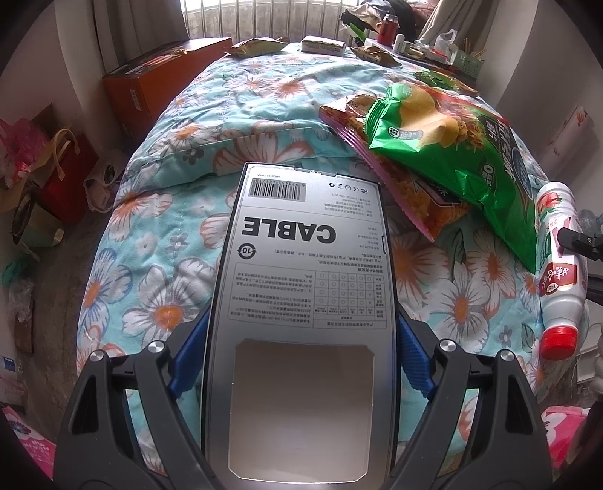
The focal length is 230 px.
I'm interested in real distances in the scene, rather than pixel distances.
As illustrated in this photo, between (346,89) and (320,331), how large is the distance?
0.787 feet

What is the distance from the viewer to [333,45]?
286mm

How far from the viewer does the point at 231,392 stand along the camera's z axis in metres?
0.07

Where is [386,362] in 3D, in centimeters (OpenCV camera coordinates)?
(3.4, 5.0, 8.1)

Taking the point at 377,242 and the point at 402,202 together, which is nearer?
the point at 377,242

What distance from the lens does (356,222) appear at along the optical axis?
113 mm

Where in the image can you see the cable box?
[305, 287]

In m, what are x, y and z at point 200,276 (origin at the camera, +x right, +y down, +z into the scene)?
(-0.057, 0.020, 0.119)

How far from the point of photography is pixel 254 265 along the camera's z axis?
9.5cm

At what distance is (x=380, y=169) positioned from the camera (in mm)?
141

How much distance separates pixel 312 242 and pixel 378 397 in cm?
7.3

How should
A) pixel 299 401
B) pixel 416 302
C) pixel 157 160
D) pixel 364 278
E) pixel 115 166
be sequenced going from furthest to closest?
pixel 115 166, pixel 157 160, pixel 416 302, pixel 364 278, pixel 299 401

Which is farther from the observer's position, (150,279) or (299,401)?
(150,279)

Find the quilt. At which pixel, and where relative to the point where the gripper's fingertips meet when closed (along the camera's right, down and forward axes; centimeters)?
(264,98), offset (-3.8, -17.7, 6.9)

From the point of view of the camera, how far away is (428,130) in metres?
0.14

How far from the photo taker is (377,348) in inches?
3.29

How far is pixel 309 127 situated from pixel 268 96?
8.8 centimetres

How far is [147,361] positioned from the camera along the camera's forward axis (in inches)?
2.32

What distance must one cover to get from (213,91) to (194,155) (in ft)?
0.38
